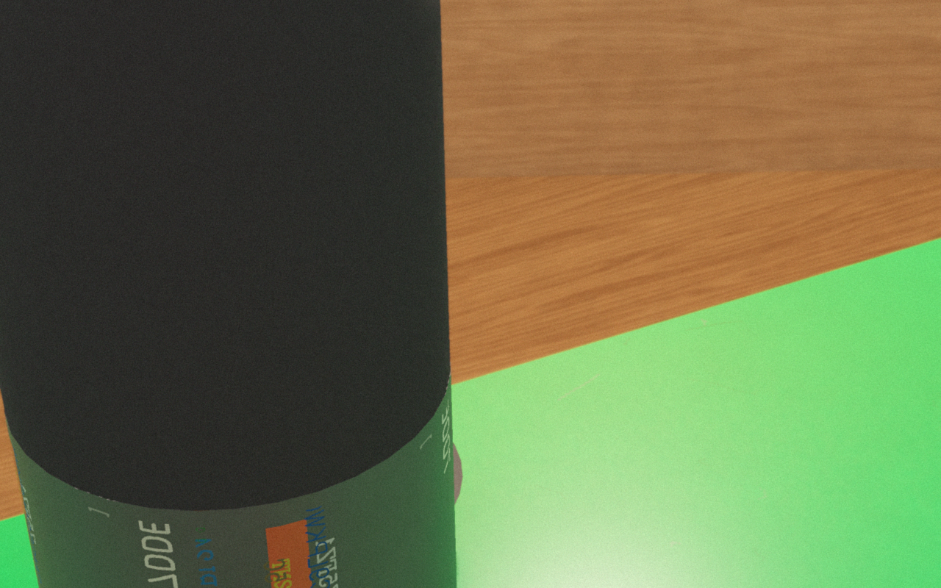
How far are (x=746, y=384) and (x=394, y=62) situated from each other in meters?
0.347

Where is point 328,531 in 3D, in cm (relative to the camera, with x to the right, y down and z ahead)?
(-2.6, 4.3, 32.0)

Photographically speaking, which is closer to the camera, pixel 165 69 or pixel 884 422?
pixel 165 69

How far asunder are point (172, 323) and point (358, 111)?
0.047 m

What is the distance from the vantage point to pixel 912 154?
102.57 inches

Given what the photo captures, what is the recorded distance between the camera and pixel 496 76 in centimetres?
252.9

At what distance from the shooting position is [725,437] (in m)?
0.582

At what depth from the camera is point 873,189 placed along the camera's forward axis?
8.419 ft

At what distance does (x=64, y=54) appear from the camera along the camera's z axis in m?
0.271

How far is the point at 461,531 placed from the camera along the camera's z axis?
1.783 ft

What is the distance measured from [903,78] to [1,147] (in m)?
2.381

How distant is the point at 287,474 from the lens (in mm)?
310

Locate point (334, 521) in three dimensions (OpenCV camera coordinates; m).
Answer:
(-0.025, 0.042, 0.320)

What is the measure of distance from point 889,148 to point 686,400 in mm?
2089

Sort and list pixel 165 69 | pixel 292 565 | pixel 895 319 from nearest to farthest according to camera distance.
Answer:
pixel 165 69, pixel 292 565, pixel 895 319

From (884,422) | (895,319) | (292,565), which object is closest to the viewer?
(292,565)

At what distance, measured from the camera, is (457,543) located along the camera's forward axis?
538 mm

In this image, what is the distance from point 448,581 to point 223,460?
0.076 meters

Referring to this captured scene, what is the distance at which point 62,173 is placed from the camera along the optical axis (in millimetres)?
277

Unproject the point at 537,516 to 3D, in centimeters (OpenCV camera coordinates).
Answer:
(2.1, 7.0, 54.9)

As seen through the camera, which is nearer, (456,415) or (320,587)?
(320,587)

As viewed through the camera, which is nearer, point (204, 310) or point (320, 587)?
point (204, 310)
